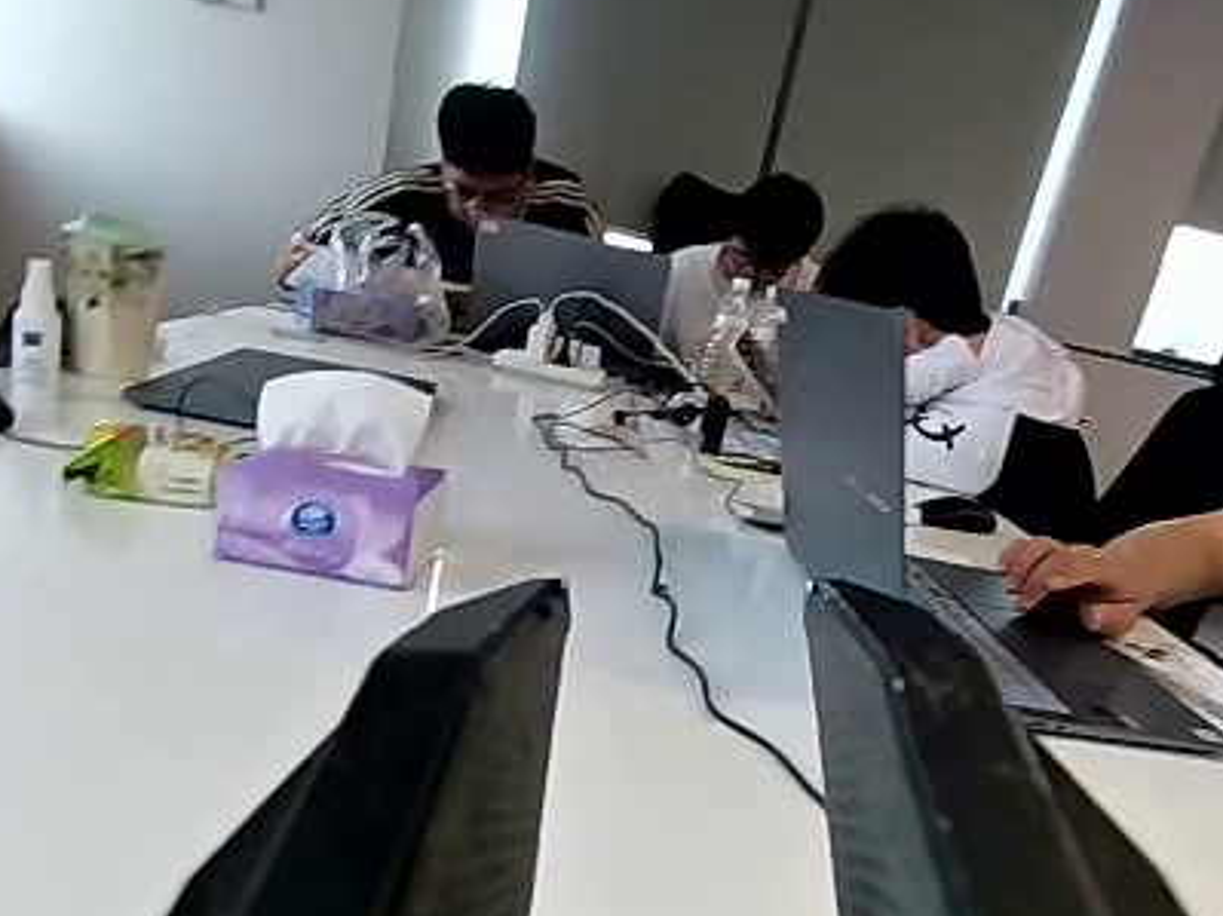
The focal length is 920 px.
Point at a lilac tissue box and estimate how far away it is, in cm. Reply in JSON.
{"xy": [301, 513], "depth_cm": 59.7}
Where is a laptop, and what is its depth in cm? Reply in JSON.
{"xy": [1065, 681], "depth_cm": 68.7}
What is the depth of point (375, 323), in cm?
162.0
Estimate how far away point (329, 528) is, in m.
0.600
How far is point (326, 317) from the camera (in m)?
1.570
